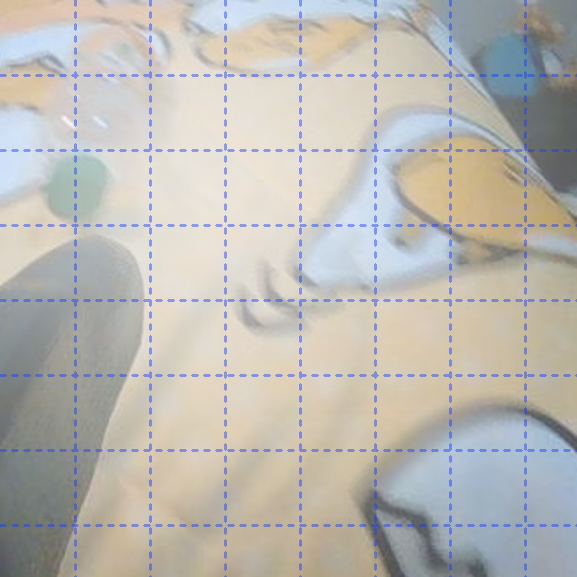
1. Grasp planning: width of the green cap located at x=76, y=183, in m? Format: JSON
{"estimate_m": 0.023}
